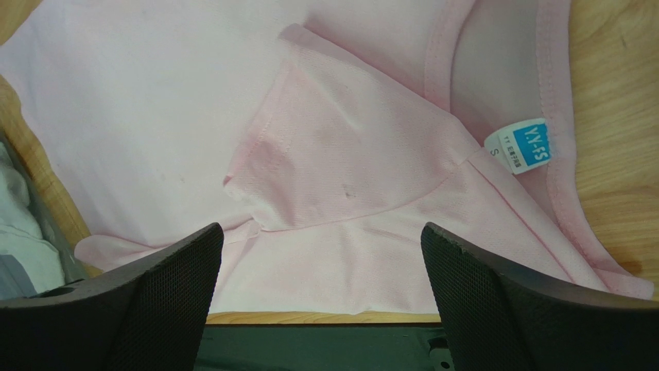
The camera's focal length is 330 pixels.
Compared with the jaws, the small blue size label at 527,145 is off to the right.
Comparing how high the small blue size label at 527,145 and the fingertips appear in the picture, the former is higher.
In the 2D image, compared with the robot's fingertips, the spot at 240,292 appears lower.
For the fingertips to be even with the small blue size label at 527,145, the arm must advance 0.041 m.
